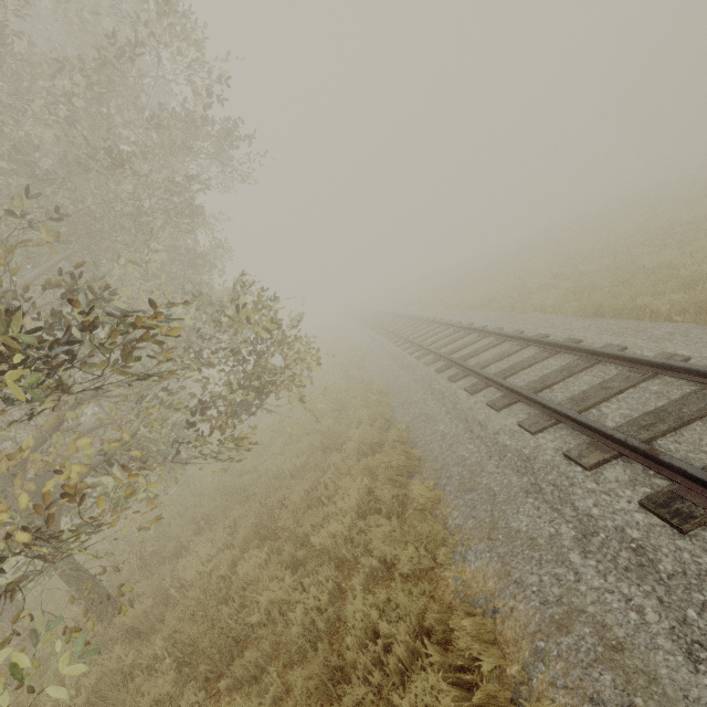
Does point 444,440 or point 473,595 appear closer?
point 473,595

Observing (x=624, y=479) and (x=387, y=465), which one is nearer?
(x=624, y=479)

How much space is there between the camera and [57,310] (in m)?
4.14

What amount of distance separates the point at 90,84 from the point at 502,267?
22.7 meters

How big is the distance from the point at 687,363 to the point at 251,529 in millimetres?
7376

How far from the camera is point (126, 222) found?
6875 mm

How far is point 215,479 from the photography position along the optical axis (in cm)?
1041

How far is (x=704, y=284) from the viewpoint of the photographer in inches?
313

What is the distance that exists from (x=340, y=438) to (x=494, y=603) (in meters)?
6.10

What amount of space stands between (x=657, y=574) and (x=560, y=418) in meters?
2.41

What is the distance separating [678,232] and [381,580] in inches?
583

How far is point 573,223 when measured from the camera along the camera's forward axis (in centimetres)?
2905

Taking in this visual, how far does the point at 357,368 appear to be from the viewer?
16.0 meters

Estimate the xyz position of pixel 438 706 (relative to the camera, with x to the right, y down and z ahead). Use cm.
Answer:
(67, 280, 281)

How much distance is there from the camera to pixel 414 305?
27.6 metres

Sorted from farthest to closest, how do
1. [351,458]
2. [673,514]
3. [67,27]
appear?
1. [67,27]
2. [351,458]
3. [673,514]

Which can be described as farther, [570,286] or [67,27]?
[570,286]

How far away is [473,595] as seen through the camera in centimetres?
366

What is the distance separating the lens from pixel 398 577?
4.30m

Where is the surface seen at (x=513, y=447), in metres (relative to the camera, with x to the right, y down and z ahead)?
(2.28, 1.35, 5.05)

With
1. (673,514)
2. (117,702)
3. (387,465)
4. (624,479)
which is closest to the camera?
(673,514)

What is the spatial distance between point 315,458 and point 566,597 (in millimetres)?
6769

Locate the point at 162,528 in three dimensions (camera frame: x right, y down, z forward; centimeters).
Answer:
(-454, 417, 842)
